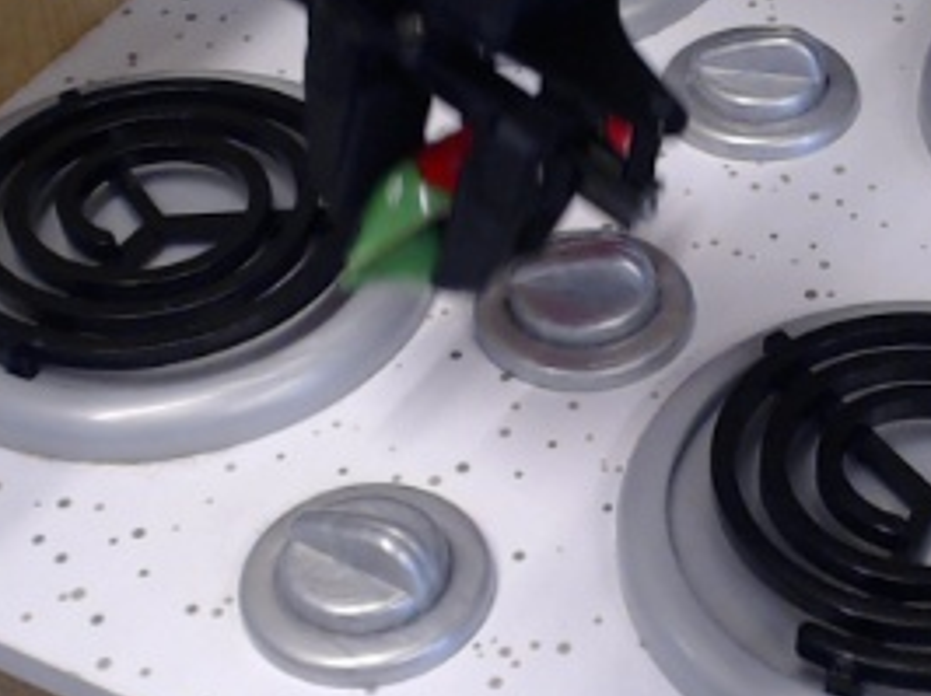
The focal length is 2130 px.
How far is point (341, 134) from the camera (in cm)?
45.6
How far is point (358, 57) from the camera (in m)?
0.44
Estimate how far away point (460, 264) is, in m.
0.45
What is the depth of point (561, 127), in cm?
42.6
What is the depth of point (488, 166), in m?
0.43
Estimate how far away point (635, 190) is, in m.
0.42
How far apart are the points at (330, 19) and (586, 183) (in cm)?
6.3
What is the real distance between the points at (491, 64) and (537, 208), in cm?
3.7
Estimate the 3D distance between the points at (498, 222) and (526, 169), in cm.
1.6
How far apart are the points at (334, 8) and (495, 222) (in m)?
0.05
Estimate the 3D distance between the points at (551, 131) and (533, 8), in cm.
2.4
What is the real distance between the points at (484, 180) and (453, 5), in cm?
3.6
